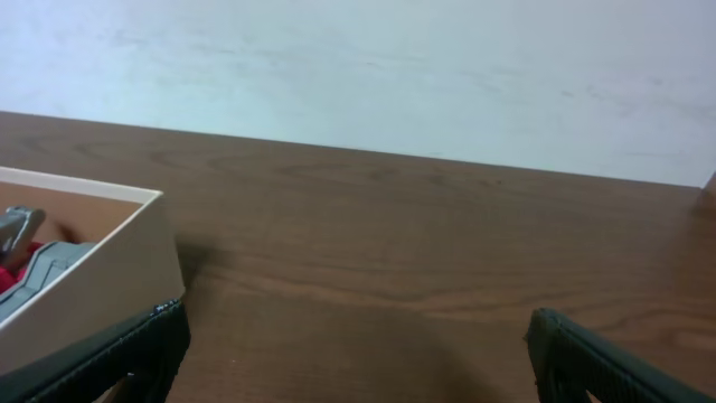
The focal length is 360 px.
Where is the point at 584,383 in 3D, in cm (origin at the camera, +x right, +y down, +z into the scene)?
(4.7, 3.7, 7.3)

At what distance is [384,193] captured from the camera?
496 millimetres

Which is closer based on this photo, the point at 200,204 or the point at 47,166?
the point at 200,204

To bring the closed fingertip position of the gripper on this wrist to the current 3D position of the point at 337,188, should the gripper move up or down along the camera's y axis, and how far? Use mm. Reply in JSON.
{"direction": "up", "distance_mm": 50}

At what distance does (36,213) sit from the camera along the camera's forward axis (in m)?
0.258

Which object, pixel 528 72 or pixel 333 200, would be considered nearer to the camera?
pixel 333 200

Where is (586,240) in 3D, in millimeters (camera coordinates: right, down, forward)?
(283, 49, 439)

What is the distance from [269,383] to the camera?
252 mm

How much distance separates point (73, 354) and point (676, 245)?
590 mm

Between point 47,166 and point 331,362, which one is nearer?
point 331,362

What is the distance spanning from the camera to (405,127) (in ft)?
1.927

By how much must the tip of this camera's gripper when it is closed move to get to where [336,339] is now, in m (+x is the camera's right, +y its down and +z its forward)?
(-0.014, 0.077, 0.194)

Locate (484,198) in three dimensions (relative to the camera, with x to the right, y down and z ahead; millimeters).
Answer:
(181, -2, 505)

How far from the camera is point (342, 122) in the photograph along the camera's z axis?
1.942 ft

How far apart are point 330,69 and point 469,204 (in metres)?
0.286

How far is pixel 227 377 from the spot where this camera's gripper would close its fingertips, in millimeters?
204

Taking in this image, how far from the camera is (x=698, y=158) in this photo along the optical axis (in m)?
0.575

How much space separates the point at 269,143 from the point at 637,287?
0.527 meters

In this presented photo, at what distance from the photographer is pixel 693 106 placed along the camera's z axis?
21.15 inches

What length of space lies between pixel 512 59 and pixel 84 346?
0.582 metres

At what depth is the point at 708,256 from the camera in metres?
0.430

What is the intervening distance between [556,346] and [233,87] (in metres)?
0.591

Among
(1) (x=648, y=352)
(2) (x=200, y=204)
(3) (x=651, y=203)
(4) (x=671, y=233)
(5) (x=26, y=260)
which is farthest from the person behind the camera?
(3) (x=651, y=203)

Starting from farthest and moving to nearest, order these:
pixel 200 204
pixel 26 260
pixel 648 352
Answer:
pixel 200 204 → pixel 648 352 → pixel 26 260

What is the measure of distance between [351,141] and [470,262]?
30.5 cm

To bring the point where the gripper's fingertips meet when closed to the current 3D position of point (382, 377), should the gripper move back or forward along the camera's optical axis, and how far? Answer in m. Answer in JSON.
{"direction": "forward", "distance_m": 0.169}

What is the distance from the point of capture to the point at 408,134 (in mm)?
594
